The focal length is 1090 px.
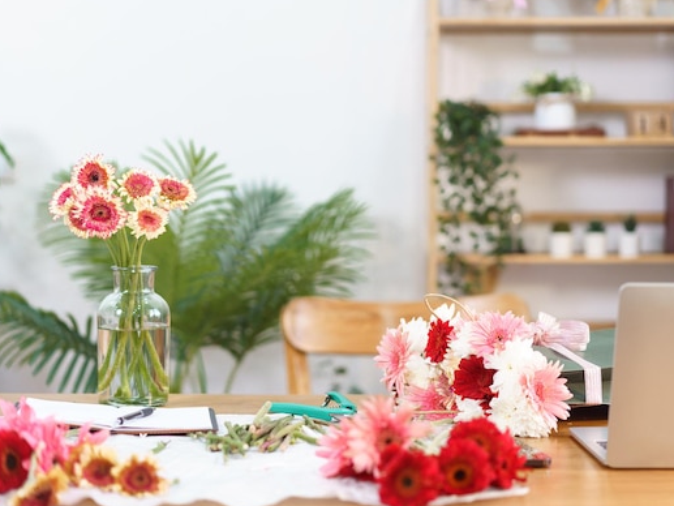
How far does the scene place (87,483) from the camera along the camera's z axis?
42.0 inches

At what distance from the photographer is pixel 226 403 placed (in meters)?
1.67

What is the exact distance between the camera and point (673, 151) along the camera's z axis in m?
3.79

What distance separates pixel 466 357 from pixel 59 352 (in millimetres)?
2591

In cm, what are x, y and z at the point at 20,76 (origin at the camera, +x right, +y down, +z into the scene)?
(-109, -61, 376)

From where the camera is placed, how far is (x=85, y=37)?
3753 millimetres

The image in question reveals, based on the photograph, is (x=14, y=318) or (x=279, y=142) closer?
(x=14, y=318)

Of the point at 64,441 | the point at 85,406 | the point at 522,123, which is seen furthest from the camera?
the point at 522,123

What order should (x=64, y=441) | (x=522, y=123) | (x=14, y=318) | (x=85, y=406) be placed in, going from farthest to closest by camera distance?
(x=522, y=123)
(x=14, y=318)
(x=85, y=406)
(x=64, y=441)

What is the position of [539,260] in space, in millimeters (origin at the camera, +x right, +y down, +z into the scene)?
(663, 24, 3560)

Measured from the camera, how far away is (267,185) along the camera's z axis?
377cm

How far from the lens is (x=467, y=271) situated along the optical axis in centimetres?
365

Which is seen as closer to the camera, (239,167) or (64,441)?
(64,441)

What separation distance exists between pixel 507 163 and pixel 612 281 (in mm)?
576

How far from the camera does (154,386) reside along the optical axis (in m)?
1.55

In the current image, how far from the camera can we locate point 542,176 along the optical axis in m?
3.81

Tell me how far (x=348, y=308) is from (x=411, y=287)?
1.53 metres

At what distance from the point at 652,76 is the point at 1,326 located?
2.39m

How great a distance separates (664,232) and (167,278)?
5.71ft

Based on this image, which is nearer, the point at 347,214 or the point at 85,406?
the point at 85,406

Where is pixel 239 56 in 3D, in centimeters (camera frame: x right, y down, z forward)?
(-34, -68, 377)

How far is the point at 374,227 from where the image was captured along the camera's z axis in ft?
12.4

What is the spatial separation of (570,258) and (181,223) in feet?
4.16
